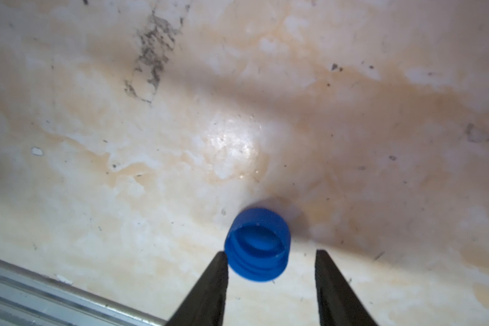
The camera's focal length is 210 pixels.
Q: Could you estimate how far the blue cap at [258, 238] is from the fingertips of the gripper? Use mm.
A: 16 millimetres
